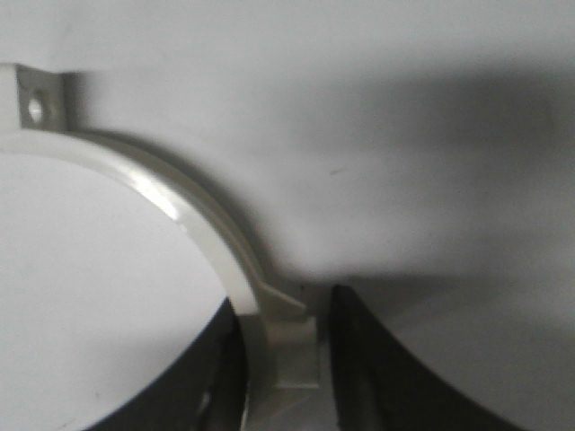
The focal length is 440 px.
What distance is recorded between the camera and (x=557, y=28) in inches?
4.53

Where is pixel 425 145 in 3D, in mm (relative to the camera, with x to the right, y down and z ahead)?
(38, -16, 119)

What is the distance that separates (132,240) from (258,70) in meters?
0.06

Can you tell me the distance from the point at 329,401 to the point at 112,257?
75mm

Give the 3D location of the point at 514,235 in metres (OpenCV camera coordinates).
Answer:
(0.063, 0.008, 0.121)

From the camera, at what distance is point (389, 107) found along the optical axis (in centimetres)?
11.9

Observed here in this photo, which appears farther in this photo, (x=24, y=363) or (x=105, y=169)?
(x=24, y=363)

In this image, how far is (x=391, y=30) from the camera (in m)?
0.12

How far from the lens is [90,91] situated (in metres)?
0.12

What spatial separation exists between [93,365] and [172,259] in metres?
0.04

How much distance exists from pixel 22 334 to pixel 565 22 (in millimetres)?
172

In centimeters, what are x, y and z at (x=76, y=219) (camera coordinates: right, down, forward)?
(-5.8, 0.4, 12.5)

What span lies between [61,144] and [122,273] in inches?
1.65

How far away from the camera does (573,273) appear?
0.12 meters

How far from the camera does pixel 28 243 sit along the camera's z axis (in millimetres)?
127

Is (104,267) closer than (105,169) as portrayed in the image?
No

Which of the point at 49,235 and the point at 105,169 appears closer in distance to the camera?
the point at 105,169

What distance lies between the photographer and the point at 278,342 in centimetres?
10.9

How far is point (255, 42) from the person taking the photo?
4.64 inches

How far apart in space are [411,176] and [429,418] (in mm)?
71

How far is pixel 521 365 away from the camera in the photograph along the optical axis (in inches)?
4.94
